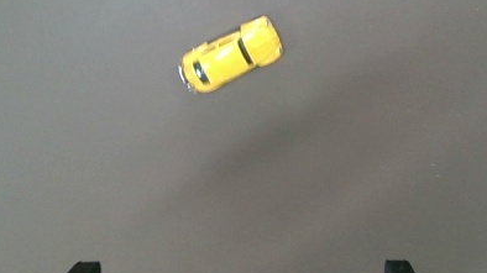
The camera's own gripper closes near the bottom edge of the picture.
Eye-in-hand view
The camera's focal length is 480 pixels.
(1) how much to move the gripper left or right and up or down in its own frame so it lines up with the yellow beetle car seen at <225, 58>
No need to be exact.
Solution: left by 0.04 metres, up by 0.06 metres
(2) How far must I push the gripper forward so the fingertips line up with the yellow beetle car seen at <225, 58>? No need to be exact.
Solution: roughly 0.33 metres
